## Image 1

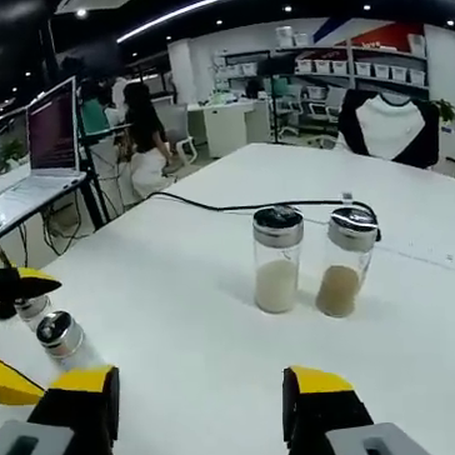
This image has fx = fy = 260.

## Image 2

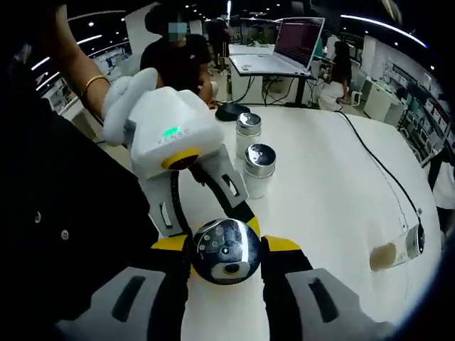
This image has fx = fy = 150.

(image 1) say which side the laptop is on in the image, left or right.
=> left
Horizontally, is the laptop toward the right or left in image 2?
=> right
